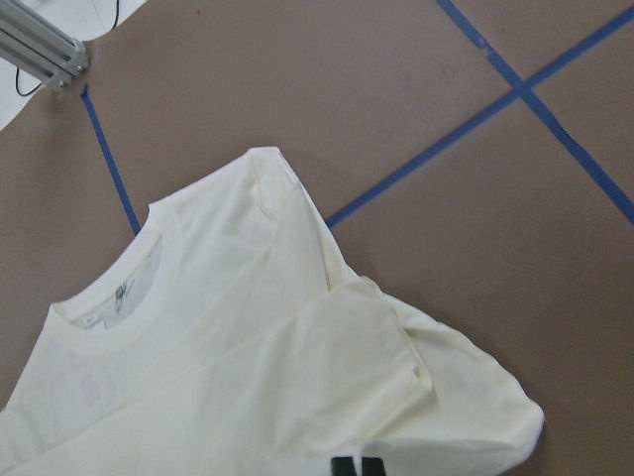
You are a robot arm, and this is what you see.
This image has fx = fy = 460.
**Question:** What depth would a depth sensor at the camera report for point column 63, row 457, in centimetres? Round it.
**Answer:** 48 centimetres

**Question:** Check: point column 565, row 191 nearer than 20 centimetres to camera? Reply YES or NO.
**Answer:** NO

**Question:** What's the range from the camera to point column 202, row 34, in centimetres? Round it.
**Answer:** 55 centimetres

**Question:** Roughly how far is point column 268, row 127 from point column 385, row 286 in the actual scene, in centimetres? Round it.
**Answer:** 21 centimetres

